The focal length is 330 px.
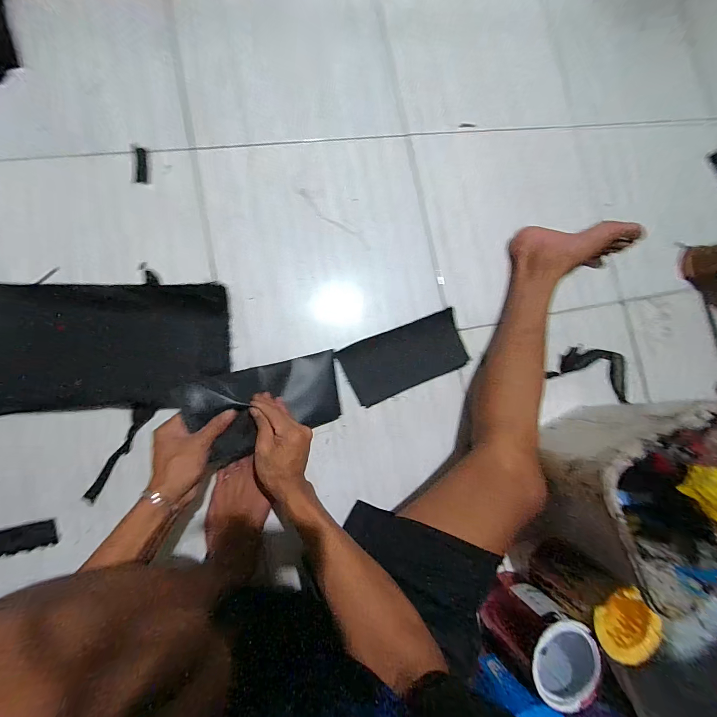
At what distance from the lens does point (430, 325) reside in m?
0.604

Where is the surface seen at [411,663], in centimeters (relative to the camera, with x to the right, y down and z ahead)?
(5.4, 31.3, 33.6)

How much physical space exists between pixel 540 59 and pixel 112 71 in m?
0.814

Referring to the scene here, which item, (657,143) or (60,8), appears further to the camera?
(657,143)

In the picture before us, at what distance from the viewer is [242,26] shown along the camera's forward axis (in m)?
0.578

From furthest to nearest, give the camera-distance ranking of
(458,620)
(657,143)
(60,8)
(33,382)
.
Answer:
1. (657,143)
2. (60,8)
3. (33,382)
4. (458,620)

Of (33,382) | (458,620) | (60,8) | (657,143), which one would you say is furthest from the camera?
(657,143)

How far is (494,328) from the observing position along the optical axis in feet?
2.031

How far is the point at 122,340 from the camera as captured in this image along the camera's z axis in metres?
0.513

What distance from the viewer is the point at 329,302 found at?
0.588 m

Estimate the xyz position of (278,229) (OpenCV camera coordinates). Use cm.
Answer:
(-14.1, -22.7, 57.5)

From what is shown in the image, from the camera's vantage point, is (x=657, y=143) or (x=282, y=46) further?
(x=657, y=143)

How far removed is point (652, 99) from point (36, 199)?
1197 millimetres

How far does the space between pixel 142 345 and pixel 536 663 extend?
728 mm

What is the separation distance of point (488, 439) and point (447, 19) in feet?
2.683

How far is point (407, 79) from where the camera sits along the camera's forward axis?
636mm

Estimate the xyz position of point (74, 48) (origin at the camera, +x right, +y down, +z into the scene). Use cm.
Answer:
(-48.1, -52.5, 54.8)

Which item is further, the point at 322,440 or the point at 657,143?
the point at 657,143

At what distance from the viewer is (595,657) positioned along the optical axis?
1.483 ft

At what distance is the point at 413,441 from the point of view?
1.909 ft

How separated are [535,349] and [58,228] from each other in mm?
799

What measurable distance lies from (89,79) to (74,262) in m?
0.320

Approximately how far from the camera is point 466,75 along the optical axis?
25.75 inches
